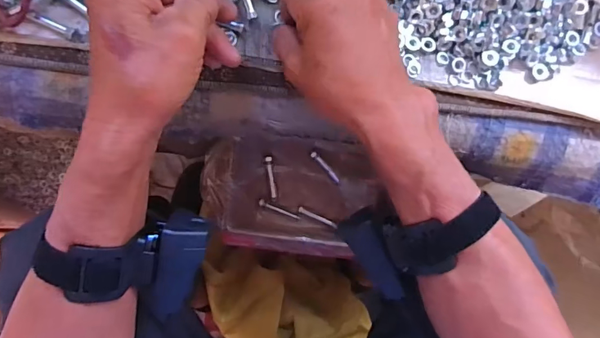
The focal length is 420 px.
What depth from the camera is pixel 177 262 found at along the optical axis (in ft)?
0.93

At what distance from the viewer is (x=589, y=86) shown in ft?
1.25

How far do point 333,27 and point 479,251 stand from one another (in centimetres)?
17.3

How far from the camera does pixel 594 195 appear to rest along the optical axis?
410mm

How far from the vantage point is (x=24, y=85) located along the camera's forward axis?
1.041 feet

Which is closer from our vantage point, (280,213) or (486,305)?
(486,305)

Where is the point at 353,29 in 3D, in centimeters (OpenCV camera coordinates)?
(3.5, -9.1, 27.2)

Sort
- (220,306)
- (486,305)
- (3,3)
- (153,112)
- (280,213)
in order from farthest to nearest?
(220,306) > (280,213) > (3,3) > (486,305) > (153,112)

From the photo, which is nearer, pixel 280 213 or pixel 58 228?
pixel 58 228

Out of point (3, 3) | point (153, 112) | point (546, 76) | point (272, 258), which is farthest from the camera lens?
point (272, 258)

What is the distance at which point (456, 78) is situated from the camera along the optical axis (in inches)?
14.62

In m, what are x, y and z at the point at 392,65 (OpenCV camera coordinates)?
(0.062, -0.070, 0.282)

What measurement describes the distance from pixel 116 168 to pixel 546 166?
37.3 centimetres

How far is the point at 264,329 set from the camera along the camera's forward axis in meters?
0.66

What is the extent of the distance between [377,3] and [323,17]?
43mm

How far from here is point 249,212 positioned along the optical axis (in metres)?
0.52

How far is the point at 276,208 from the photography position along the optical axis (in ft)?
1.76

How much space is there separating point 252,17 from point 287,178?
0.804 ft

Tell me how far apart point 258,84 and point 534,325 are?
262 mm

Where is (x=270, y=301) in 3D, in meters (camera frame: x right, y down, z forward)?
(-0.047, 0.210, 0.664)

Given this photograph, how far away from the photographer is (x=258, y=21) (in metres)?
0.35

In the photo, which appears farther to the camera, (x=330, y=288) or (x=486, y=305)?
(x=330, y=288)

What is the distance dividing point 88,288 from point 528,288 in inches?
11.05
